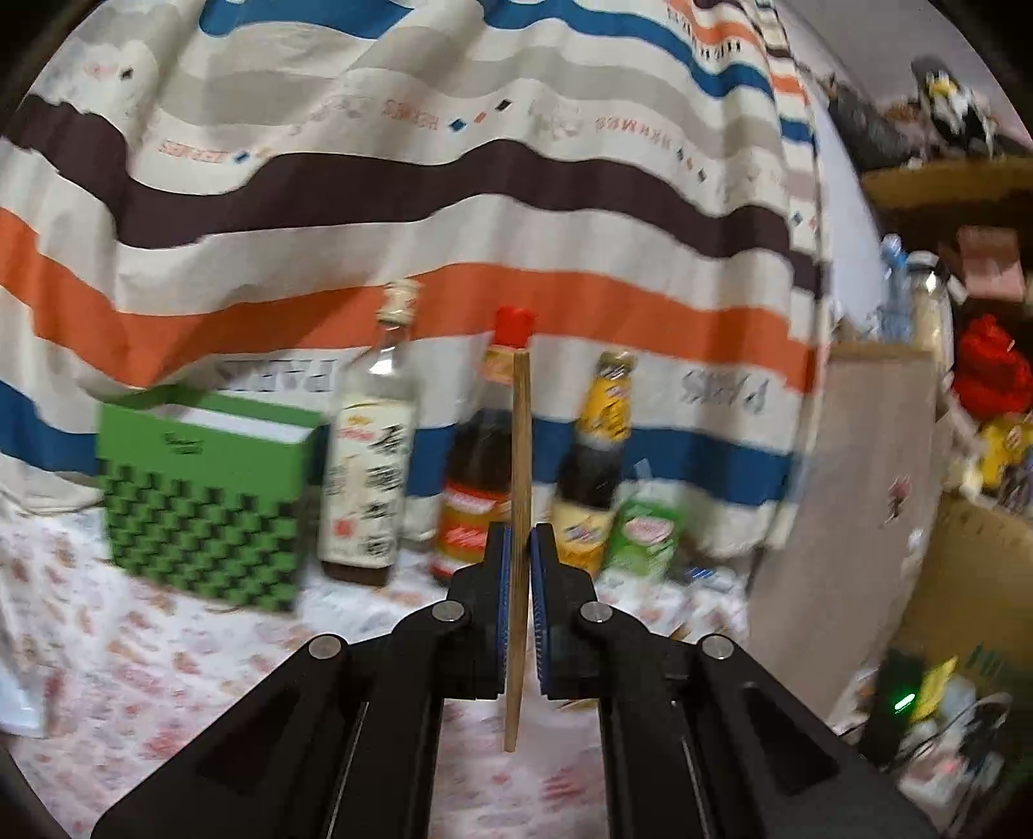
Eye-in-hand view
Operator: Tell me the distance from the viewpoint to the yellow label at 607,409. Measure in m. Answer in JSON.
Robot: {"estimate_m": 0.351}
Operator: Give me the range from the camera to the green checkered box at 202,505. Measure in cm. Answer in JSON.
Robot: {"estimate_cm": 20.1}
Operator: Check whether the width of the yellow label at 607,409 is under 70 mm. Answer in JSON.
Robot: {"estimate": true}
